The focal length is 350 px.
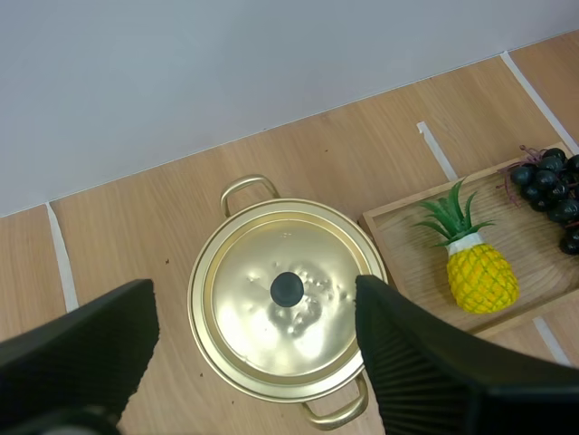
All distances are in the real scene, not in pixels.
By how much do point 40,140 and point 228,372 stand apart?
265 millimetres

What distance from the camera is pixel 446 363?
2.47 inches

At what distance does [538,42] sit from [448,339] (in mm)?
595

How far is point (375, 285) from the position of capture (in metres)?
0.106

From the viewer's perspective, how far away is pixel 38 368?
0.220 ft

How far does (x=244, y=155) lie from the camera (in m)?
0.430

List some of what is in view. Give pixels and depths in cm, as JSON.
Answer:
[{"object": "black knob", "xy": [288, 288], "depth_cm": 27.8}]

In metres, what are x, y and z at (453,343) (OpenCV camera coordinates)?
(0.032, 0.026, 0.070)

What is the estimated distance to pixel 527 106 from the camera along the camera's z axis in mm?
460

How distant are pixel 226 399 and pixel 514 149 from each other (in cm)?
44.1

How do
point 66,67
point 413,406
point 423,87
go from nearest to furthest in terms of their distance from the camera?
point 413,406 < point 66,67 < point 423,87

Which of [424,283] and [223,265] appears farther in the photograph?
[424,283]

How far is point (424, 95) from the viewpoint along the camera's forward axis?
1.519ft

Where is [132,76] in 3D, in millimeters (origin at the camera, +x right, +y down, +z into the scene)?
(-136, -117, 291)

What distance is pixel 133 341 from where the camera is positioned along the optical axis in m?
0.105

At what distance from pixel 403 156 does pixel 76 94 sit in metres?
0.345

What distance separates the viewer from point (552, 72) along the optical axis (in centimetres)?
47.8

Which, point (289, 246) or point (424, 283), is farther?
point (424, 283)
